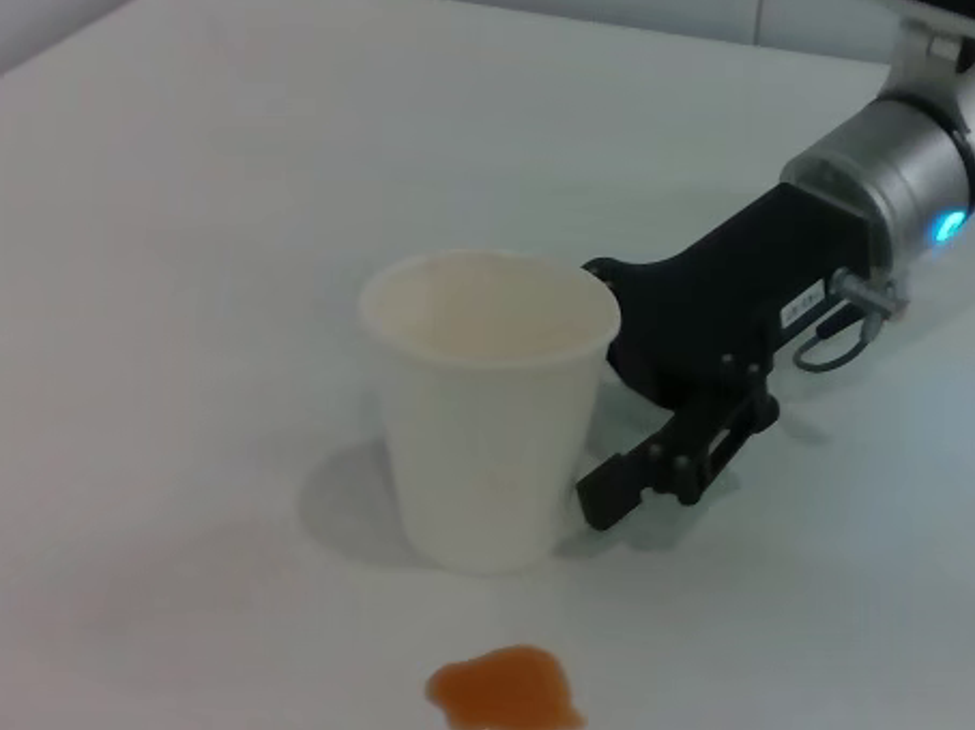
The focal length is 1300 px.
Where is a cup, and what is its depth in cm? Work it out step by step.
Location: (486, 411)
Edges: (488, 252), (488, 572)
Size in pixels = 572 - 252 = 320 px
Real size ~ 9.9 cm
Distance = focal length * real size / size in pixels = 1300 * 9.9 / 320 = 40.2 cm
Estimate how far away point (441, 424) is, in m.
0.375
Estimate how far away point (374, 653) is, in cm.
36.8
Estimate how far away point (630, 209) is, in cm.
63.5
